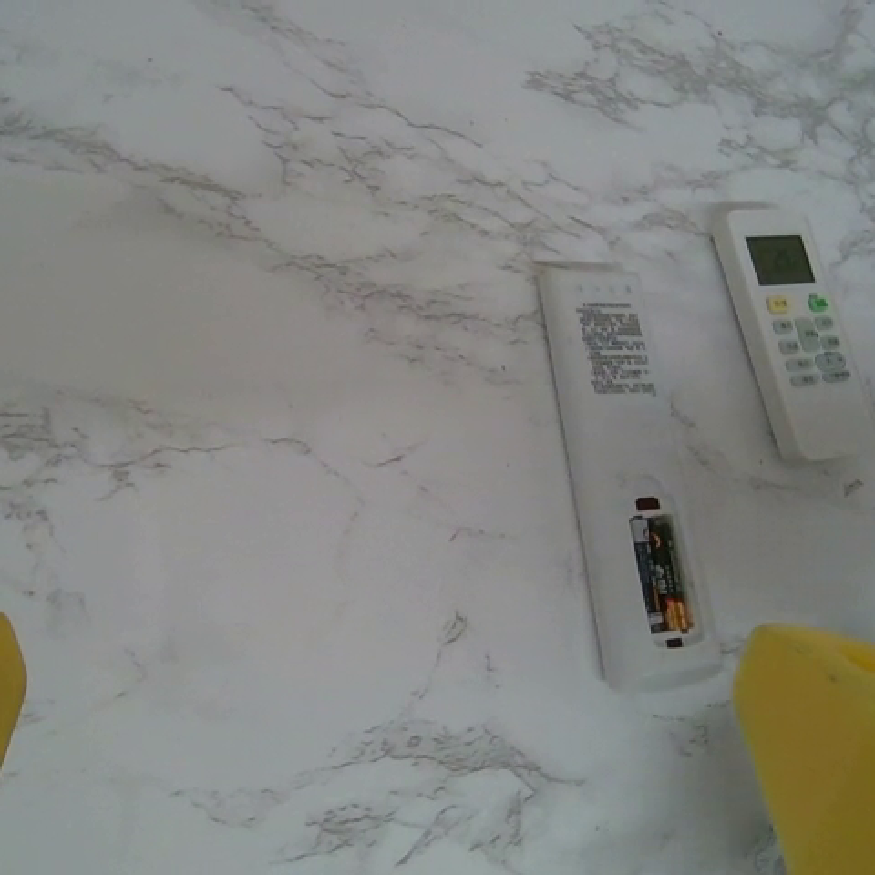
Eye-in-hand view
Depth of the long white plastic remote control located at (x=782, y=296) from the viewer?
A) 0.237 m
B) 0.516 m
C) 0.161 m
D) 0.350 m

D

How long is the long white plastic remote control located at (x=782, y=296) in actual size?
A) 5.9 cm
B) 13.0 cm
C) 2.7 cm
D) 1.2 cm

B

